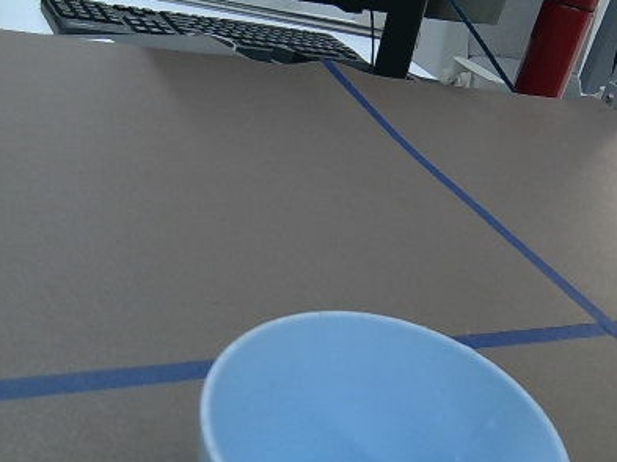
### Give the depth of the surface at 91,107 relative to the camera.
The picture puts the surface at 91,107 at a depth of 0.481 metres.

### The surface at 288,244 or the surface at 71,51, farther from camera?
Depth comparison of the surface at 288,244 and the surface at 71,51: the farther is the surface at 71,51.

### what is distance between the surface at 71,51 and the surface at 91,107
The real-world distance between the surface at 71,51 and the surface at 91,107 is approximately 0.114 metres.

